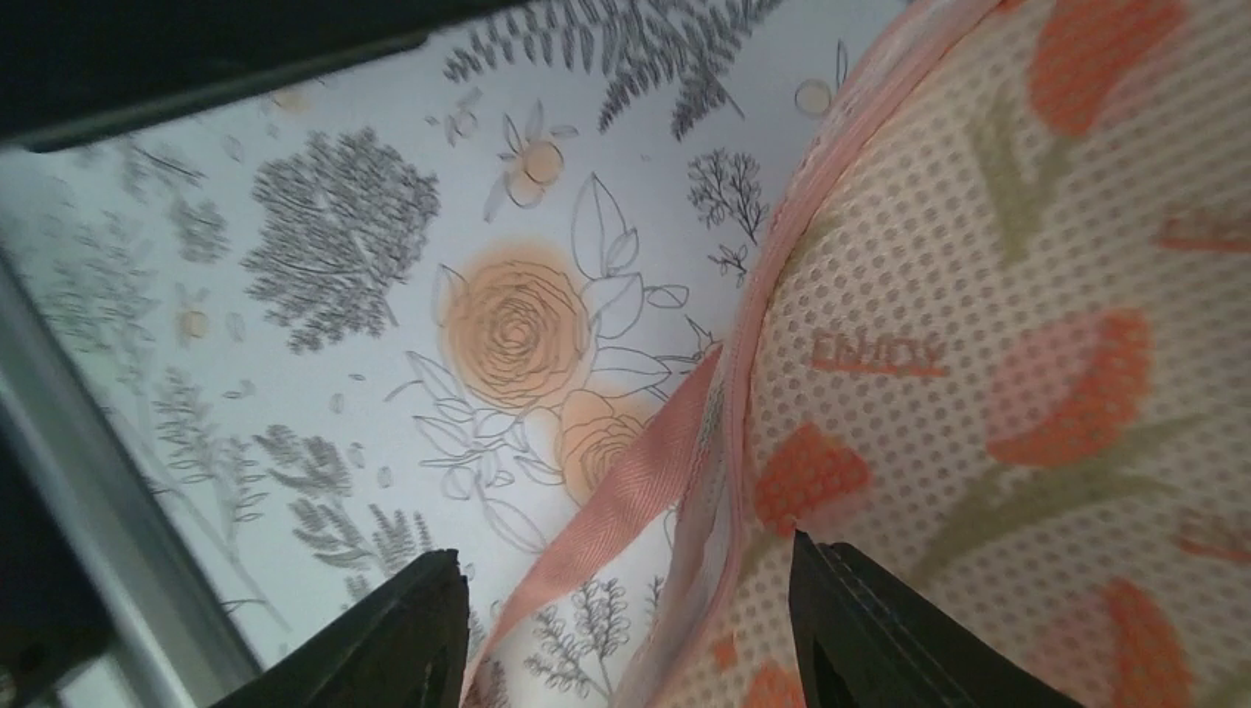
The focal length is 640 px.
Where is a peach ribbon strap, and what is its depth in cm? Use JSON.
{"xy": [645, 483], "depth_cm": 15.4}
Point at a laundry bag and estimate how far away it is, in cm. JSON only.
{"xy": [967, 404], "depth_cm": 10.7}
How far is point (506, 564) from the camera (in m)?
0.17
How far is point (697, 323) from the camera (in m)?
0.15
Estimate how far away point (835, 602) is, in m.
0.09
